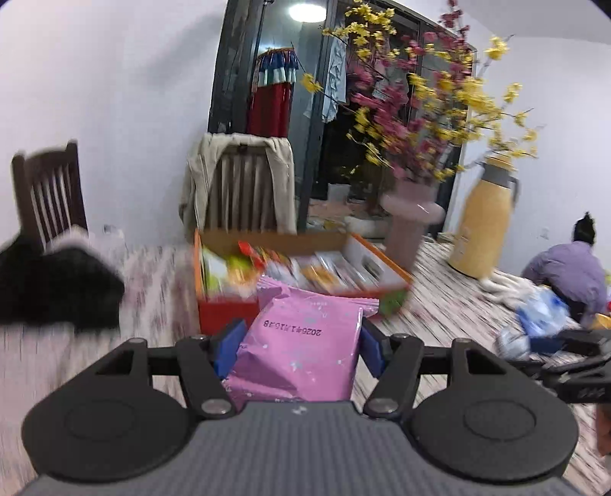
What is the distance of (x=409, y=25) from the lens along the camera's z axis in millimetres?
1819

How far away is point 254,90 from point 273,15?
2.890ft

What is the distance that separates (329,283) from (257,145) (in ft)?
3.320

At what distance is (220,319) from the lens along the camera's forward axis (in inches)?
13.20

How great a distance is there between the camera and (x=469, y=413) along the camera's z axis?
1.94 inches

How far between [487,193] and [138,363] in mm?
747

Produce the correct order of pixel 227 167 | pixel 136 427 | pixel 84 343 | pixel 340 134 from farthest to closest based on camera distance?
pixel 340 134 → pixel 227 167 → pixel 84 343 → pixel 136 427

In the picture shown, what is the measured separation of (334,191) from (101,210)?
3080mm

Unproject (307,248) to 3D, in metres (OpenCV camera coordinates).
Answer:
(0.014, -0.009, 0.591)

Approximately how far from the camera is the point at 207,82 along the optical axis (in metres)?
1.516

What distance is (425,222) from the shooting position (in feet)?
1.913

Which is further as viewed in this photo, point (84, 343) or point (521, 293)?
point (521, 293)

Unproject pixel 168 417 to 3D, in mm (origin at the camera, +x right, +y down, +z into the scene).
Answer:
(-29, 37, 51)

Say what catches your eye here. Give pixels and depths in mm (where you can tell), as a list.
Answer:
- pink snack packet (302, 343): 126 mm
- yellow thermos (485, 221): 596 mm
- person (569, 267)

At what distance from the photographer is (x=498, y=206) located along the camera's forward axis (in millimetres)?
575

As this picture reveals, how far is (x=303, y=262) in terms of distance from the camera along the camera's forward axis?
21.89 inches

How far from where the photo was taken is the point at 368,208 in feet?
12.777

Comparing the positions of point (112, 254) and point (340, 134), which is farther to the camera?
point (340, 134)
